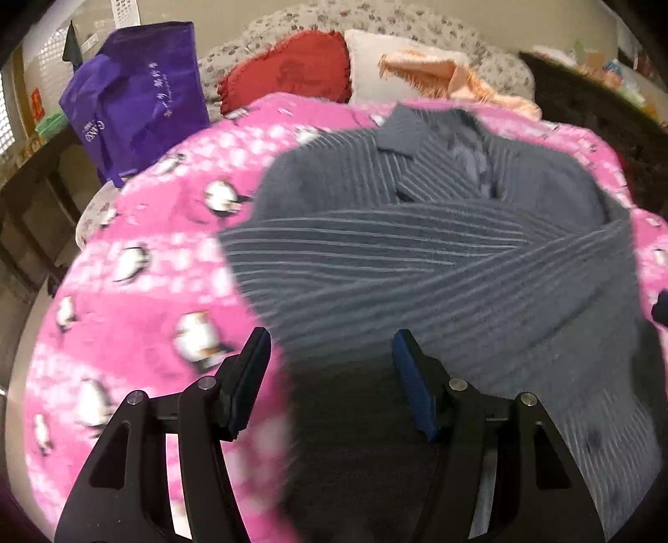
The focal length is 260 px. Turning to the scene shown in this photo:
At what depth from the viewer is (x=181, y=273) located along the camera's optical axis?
0.600 ft

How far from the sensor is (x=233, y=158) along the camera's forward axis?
0.772 feet

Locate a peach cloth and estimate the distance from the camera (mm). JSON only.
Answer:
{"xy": [450, 79], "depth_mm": 470}

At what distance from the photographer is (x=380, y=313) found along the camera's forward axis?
0.14 m

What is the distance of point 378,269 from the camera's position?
0.526 ft

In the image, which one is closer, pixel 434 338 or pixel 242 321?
pixel 434 338

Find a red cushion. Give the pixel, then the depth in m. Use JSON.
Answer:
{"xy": [292, 70], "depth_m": 0.559}

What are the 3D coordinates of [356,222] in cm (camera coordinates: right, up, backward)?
(1.8, 3.6, -17.7)

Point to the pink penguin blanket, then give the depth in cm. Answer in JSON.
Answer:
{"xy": [137, 267], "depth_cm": 18.5}

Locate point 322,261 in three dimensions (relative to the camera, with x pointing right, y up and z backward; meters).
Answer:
(-0.006, 0.007, -0.160)

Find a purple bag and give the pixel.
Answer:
(137, 100)

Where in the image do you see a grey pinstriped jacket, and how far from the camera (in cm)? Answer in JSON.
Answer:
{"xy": [418, 267], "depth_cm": 16.4}

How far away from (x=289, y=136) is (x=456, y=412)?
26.7cm

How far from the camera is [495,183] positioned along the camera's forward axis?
0.20m

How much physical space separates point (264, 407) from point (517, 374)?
155mm

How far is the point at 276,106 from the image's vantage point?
26.5 cm

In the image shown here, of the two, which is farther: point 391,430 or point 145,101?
point 145,101

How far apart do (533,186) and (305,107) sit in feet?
0.91

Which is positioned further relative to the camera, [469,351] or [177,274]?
[177,274]

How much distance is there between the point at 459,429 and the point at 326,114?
316 millimetres

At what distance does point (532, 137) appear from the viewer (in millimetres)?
277

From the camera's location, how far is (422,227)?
180 millimetres
